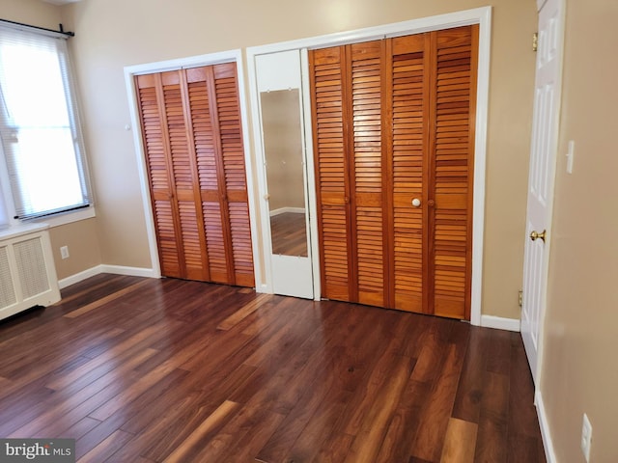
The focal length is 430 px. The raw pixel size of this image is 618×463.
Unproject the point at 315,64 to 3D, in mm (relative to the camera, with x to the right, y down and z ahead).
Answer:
(48, -1272, 3238)

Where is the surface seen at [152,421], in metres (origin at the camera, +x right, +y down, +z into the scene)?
(-0.82, 0.99, 2.23)

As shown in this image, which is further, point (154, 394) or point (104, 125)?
point (104, 125)

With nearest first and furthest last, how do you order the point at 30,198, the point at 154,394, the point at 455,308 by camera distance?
the point at 154,394 < the point at 455,308 < the point at 30,198

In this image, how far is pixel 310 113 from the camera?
3328mm

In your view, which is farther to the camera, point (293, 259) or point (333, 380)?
point (293, 259)

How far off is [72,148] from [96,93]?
60 centimetres

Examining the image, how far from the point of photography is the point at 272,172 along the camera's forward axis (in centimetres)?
361

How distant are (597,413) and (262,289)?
293 centimetres

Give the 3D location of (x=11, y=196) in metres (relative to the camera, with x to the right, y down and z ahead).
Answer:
(-2.64, -0.31, 3.78)

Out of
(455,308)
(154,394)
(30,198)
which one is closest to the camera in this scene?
(154,394)

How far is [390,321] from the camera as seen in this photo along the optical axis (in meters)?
3.18

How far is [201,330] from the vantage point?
323 centimetres

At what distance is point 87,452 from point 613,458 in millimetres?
2111

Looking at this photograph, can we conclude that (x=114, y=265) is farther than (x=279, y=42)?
Yes

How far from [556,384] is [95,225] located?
446 centimetres

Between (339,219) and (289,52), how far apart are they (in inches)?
53.2

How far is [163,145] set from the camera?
4.07m

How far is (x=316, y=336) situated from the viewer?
3.04 m

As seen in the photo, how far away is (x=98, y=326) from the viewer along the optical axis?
341 cm

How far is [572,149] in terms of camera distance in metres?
1.64

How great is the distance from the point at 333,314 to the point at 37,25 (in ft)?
12.5

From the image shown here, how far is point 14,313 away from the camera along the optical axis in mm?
3557
